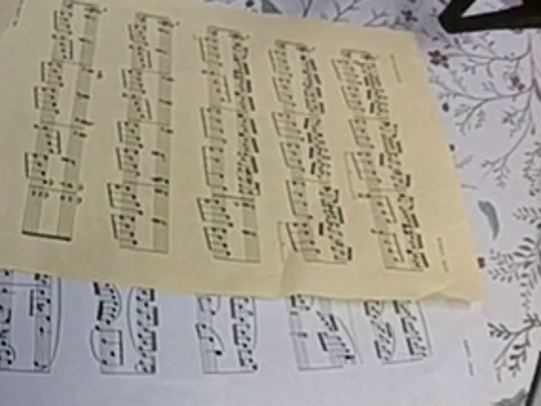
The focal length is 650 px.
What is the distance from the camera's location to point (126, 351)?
27.7cm

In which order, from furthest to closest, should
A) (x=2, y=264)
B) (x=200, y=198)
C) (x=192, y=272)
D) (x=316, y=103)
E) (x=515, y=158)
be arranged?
(x=515, y=158) > (x=316, y=103) > (x=200, y=198) > (x=192, y=272) > (x=2, y=264)

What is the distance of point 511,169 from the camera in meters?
0.44

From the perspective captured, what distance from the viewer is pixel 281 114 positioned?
0.39 m

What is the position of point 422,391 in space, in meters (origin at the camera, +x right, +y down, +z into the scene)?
(0.079, 0.096, 0.318)

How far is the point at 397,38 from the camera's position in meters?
0.45

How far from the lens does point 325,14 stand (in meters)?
0.46

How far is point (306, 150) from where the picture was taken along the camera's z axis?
0.38 meters

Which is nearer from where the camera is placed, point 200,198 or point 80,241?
point 80,241

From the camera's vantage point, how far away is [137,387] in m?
0.27

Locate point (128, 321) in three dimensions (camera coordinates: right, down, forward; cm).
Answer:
(-6.3, 5.4, 28.4)

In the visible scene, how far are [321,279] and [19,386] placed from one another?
15.4 centimetres

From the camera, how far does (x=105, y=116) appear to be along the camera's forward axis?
34.1cm

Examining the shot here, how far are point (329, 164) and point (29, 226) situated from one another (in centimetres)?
17.5

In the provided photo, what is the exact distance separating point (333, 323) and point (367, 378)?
0.108ft

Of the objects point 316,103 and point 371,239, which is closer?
point 371,239

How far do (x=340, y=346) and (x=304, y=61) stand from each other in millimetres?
190

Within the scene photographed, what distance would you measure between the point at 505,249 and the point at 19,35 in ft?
1.06

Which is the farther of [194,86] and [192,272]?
[194,86]

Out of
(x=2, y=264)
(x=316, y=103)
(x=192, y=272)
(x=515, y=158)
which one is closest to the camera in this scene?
(x=2, y=264)

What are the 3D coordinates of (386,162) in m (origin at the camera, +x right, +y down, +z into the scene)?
(0.070, -0.024, 0.389)

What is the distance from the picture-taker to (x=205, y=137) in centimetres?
35.6

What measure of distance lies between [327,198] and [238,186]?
0.171 ft
